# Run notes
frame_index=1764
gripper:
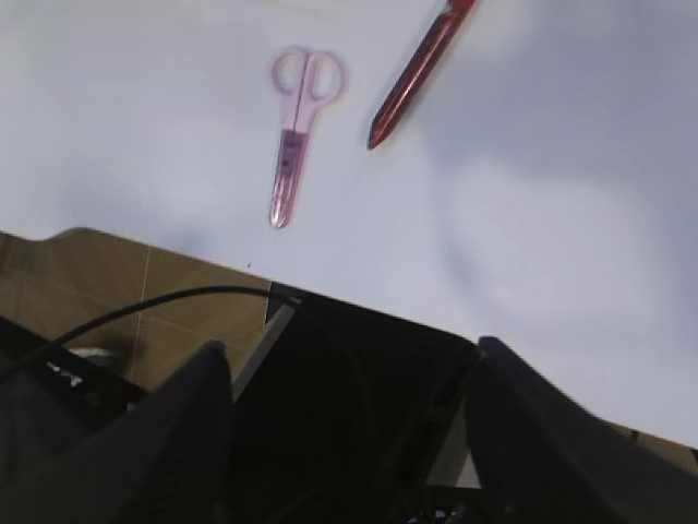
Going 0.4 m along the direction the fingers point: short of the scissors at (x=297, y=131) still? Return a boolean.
false
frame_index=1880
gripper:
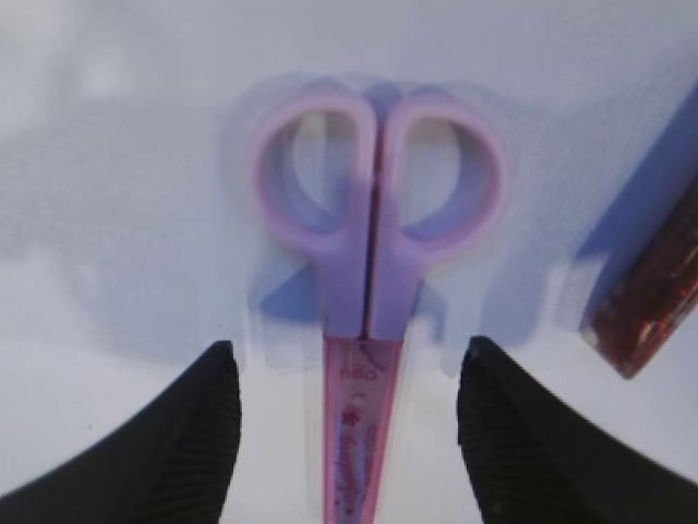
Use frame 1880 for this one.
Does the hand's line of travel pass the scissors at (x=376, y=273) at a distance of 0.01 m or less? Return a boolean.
false
